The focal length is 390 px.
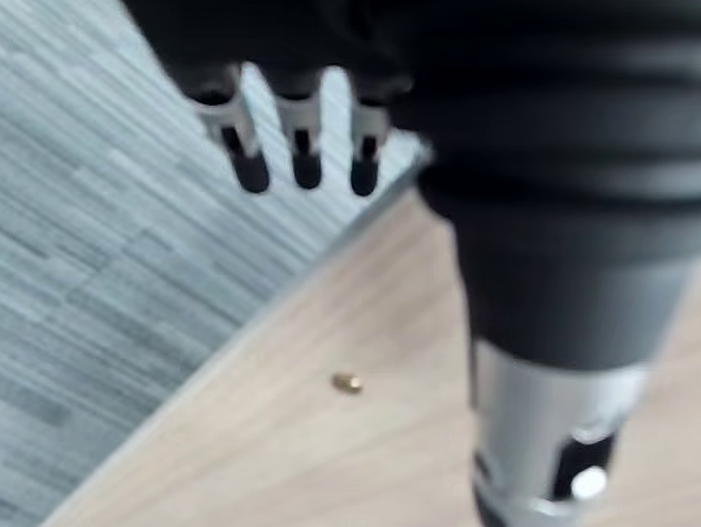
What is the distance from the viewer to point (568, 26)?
37mm

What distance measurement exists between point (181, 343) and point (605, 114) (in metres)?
0.82

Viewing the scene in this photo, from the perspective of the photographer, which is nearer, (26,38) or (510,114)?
(510,114)

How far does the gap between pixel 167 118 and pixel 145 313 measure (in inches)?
24.50

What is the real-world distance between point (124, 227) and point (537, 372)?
36.25 inches

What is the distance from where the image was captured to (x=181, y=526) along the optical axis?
0.27 metres

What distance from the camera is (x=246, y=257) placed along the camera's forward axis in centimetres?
99.3

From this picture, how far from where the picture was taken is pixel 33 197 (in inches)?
29.32

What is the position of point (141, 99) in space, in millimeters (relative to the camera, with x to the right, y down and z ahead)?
(-563, -442, 1078)

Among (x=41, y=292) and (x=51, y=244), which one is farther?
(x=51, y=244)

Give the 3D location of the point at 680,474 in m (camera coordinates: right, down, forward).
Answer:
(0.101, 0.064, 0.118)

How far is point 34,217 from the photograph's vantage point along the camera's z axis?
0.73 meters

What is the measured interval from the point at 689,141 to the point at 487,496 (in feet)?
0.22

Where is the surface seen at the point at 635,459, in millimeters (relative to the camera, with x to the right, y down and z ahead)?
(88, 61, 121)

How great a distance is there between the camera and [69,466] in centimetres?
55.9

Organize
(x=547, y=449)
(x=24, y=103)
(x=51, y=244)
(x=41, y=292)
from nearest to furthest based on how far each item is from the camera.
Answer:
(x=547, y=449)
(x=41, y=292)
(x=51, y=244)
(x=24, y=103)

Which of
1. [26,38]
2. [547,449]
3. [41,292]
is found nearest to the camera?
[547,449]

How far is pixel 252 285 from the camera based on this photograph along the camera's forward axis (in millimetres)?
957

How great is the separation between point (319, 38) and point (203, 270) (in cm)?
89.3

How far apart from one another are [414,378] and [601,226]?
0.10 m

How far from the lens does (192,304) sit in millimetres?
826

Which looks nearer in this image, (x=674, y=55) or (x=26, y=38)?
(x=674, y=55)

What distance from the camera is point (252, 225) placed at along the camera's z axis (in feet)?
3.53
